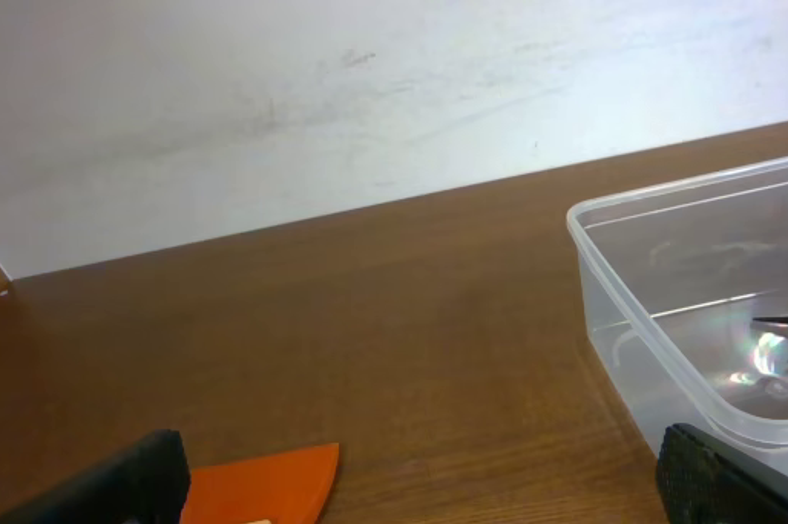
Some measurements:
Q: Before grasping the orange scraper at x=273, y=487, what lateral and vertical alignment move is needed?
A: Left 8.8 cm / down 16.3 cm
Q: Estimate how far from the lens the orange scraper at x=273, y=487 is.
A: Approx. 28.6 cm
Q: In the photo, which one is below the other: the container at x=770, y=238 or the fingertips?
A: The fingertips
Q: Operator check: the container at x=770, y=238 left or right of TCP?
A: Right
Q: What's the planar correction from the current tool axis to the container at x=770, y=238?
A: Right 22.8 cm / down 4.9 cm
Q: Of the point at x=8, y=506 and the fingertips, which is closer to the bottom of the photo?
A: The point at x=8, y=506
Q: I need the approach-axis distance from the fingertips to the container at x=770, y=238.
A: Approx. 23.5 cm
